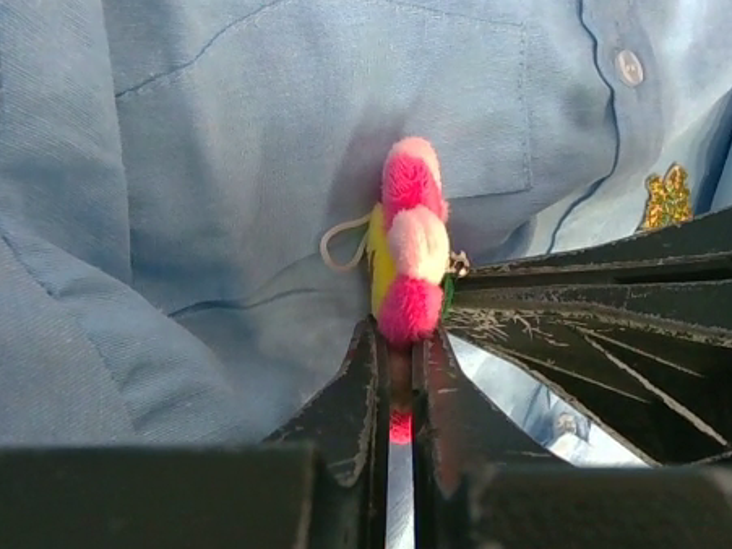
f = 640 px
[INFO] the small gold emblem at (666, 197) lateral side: right
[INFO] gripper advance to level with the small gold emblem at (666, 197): 11.0cm
